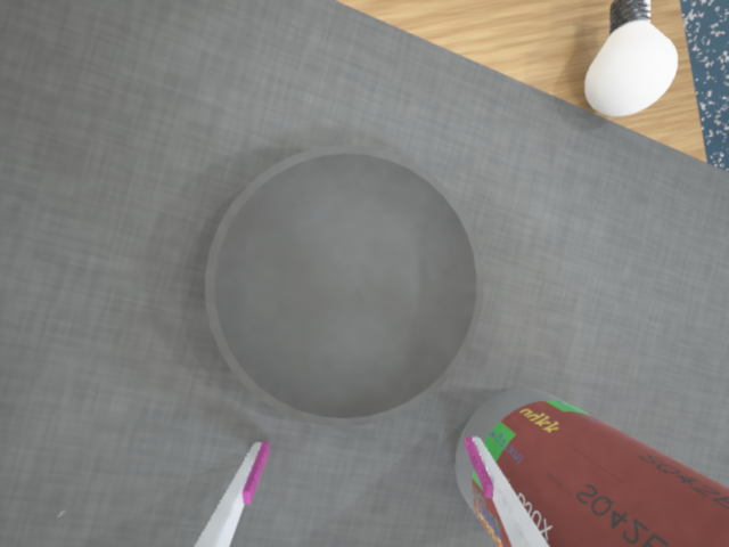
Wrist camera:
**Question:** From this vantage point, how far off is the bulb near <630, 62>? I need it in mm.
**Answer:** 130 millimetres.

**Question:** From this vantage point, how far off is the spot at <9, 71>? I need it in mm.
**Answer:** 113 millimetres.

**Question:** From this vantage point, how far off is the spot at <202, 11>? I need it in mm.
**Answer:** 123 millimetres.

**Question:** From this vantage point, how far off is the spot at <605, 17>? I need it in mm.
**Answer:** 158 millimetres.

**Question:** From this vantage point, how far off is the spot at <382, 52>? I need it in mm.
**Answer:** 137 millimetres.

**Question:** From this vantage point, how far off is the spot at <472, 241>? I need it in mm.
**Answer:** 127 millimetres.

